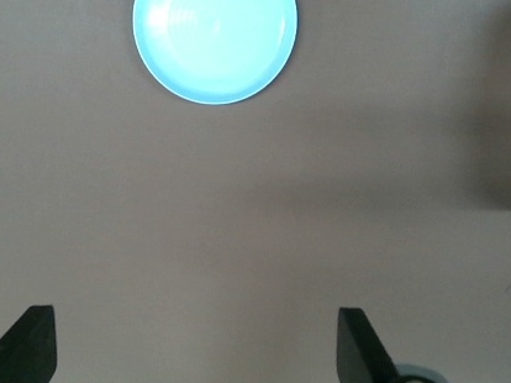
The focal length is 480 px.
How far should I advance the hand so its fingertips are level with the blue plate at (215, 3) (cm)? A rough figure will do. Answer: About 40 centimeters along the axis.
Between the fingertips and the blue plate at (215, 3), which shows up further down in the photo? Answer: The fingertips are further down in the photo.
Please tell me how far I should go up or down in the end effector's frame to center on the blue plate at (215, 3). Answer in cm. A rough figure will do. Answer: Go 20 centimeters up.
